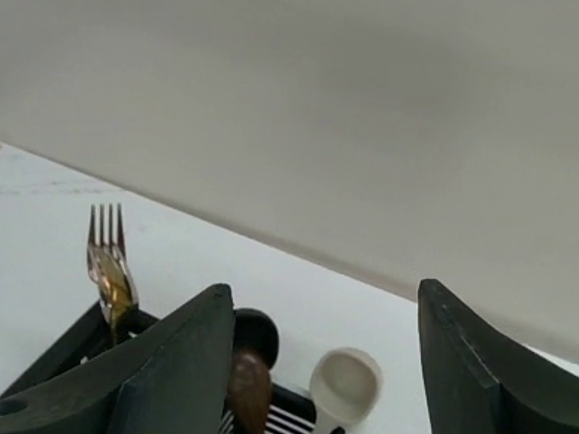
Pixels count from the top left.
Which is the far one, the surface at (120, 267) or the surface at (14, 64)?
surface at (14, 64)
Could you estimate how far the pale spoon at (346, 391) is from the camera, in millimeters?
378
Find the distance between the surface at (167, 231) and the camera. [millimeters]
680
Work out which of the surface at (5, 337) and the surface at (111, 255) is closer to the camera.
surface at (111, 255)
what depth is the surface at (454, 111) at
[millimeters]
486
Does the gap between the lens and the surface at (342, 194) exceed 300 millimeters?
yep
The pale spoon at (346, 391) is how far from the surface at (120, 267), in millimeters?
179
